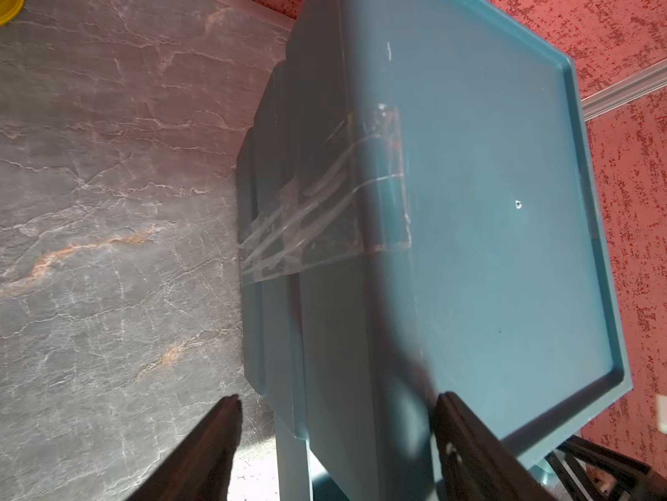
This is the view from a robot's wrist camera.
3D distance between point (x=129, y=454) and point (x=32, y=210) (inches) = 7.7
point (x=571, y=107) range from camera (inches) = 7.2
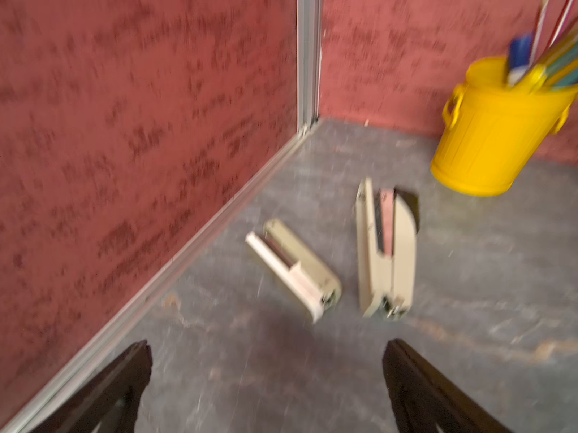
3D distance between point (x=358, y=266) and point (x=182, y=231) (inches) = 9.1
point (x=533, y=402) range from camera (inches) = 7.4
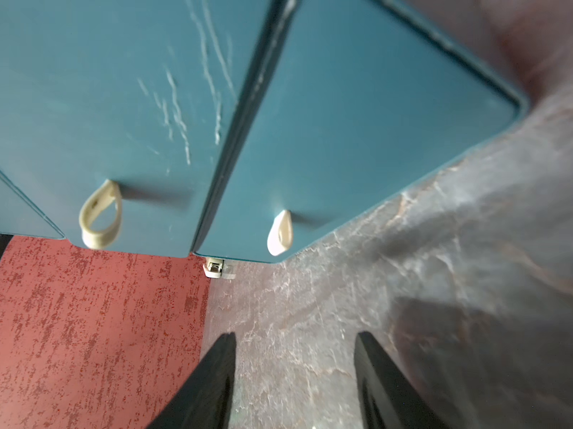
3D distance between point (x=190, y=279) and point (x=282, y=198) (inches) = 24.7
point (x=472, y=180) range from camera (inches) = 3.2
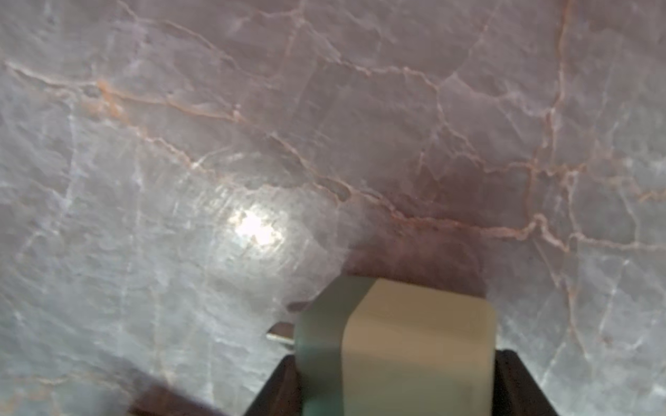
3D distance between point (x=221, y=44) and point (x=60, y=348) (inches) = 4.1
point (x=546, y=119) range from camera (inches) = 3.4
